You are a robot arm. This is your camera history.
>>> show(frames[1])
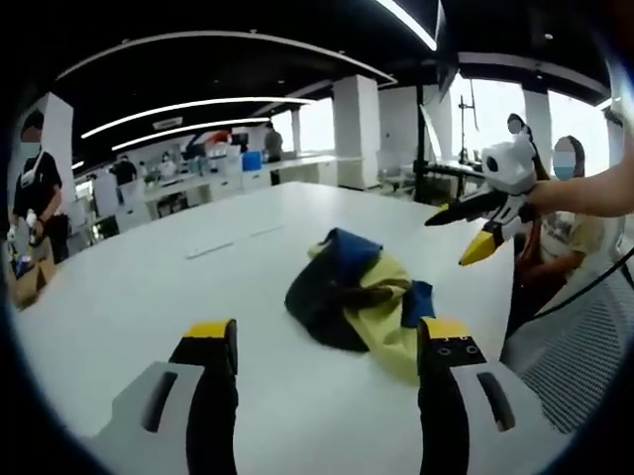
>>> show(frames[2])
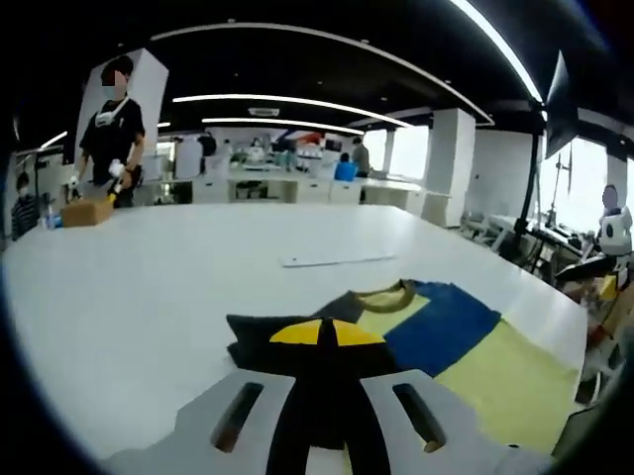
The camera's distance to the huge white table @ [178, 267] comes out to 0.36 m.
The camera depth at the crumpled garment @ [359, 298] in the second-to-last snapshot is 0.24 m.
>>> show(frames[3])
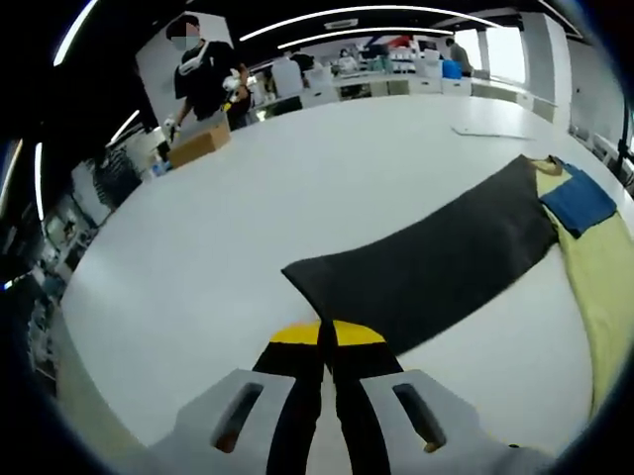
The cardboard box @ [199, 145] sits 0.69 m from the camera.
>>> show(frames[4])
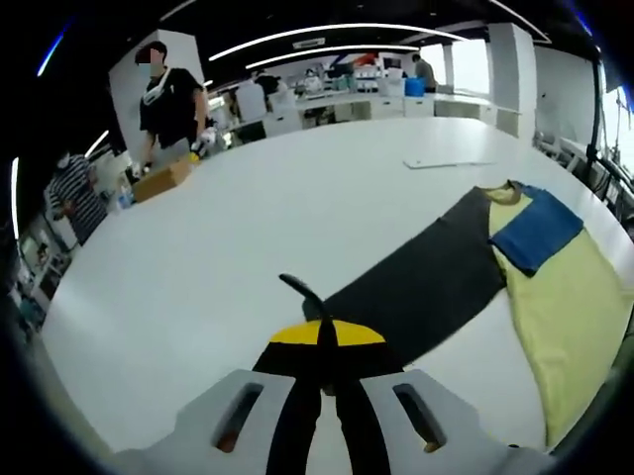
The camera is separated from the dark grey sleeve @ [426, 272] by 0.22 m.
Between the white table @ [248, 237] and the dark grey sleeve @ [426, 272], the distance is 0.27 m.
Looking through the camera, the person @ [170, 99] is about 0.70 m away.
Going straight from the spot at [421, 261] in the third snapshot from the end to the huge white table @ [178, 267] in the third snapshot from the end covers 0.57 m.
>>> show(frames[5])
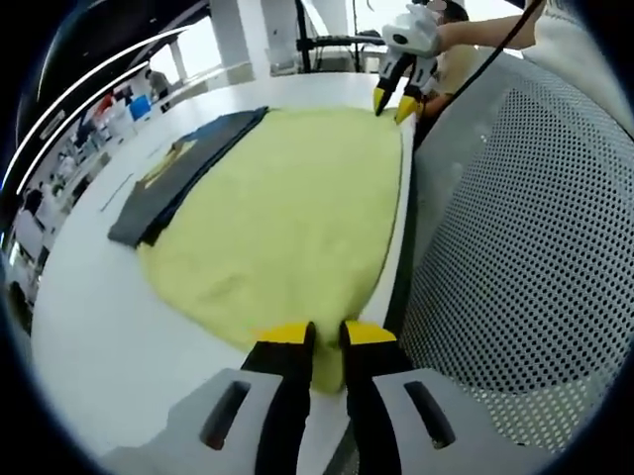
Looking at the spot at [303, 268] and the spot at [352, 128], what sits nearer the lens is the spot at [303, 268].
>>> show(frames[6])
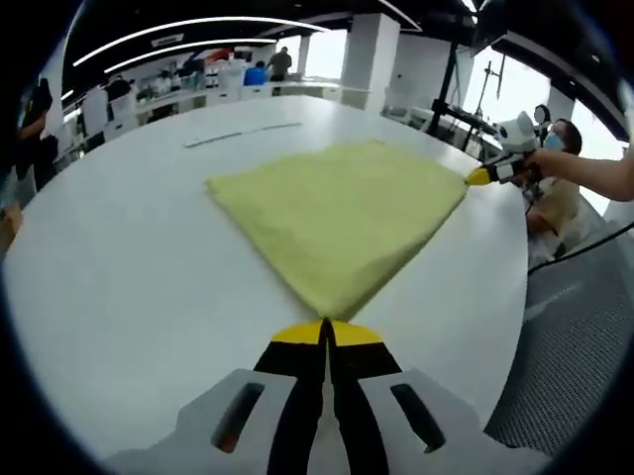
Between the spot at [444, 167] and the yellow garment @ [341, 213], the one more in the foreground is the yellow garment @ [341, 213].
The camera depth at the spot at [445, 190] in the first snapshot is 2.08 m.
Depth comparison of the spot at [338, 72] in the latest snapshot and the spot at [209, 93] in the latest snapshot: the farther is the spot at [338, 72] in the latest snapshot.
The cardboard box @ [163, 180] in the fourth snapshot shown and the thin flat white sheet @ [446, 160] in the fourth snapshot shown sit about 0.98 m from each other.
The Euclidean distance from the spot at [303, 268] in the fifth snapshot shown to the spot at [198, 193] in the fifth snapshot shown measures 0.17 m.
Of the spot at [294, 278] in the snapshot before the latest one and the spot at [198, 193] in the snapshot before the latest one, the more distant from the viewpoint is the spot at [198, 193] in the snapshot before the latest one.
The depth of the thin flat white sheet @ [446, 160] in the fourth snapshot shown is 0.44 m.
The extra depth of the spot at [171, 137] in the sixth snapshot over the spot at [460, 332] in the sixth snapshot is 0.27 m.
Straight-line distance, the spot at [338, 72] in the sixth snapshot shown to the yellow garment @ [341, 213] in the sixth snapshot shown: 5.54 m.
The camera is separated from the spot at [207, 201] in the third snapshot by 0.39 m.
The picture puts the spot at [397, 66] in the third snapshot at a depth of 3.76 m.
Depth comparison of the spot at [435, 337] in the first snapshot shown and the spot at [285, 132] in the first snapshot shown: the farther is the spot at [285, 132] in the first snapshot shown.
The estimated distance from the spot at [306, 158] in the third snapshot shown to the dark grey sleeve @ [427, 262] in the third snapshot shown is 0.32 m.
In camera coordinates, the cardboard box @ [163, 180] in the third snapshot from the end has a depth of 0.64 m.
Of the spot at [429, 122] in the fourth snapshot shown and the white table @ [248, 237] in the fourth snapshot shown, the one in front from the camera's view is the white table @ [248, 237] in the fourth snapshot shown.
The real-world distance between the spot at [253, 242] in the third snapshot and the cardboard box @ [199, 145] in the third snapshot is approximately 0.72 m.
